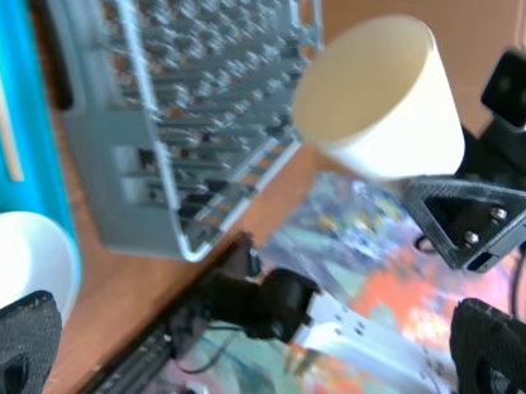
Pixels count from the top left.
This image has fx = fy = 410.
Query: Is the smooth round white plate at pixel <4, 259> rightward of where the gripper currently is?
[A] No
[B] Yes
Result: [A]
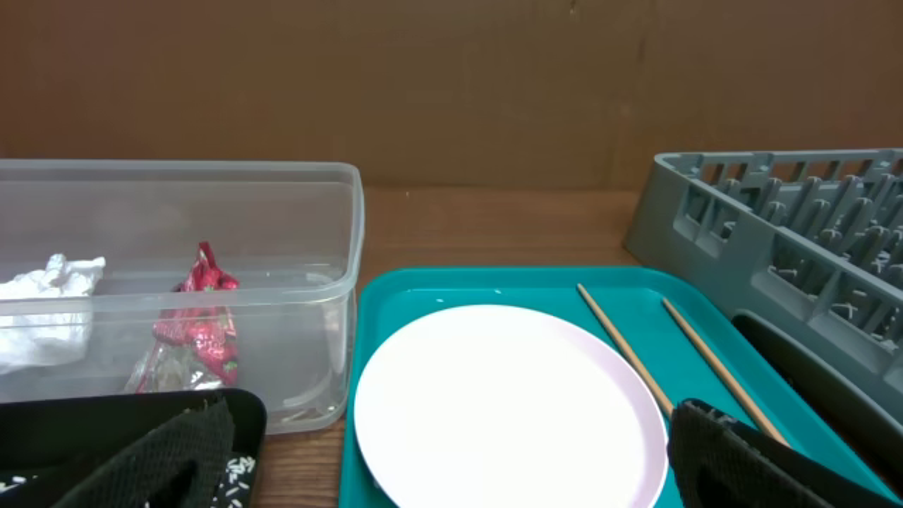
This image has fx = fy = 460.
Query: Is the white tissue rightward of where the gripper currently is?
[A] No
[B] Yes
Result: [A]
